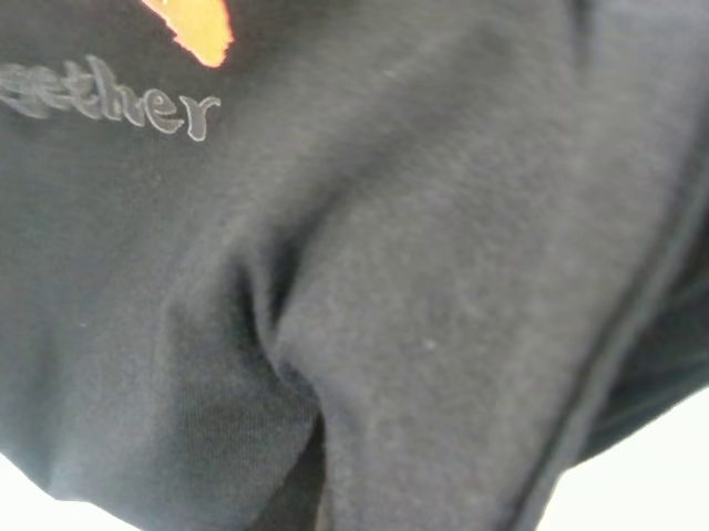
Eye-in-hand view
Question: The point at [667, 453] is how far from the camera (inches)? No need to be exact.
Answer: The point at [667, 453] has a depth from the camera of 8 inches.

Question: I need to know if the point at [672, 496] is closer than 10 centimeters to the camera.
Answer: no

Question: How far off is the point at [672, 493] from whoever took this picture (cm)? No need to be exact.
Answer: In camera coordinates, the point at [672, 493] has a depth of 20 centimeters.

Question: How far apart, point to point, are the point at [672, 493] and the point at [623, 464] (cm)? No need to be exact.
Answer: From the point at [672, 493] to the point at [623, 464] it is 2 centimeters.

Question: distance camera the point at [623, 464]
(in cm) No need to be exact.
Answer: Seen from the camera, the point at [623, 464] lies at a depth of 20 centimeters.

